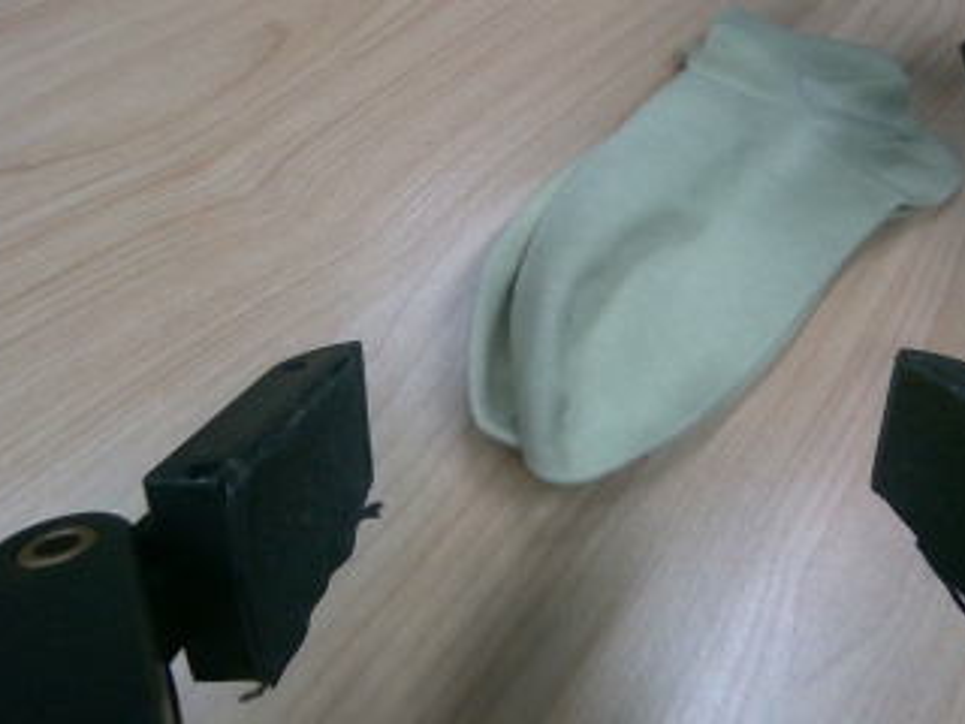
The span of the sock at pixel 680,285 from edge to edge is 7.5 cm.
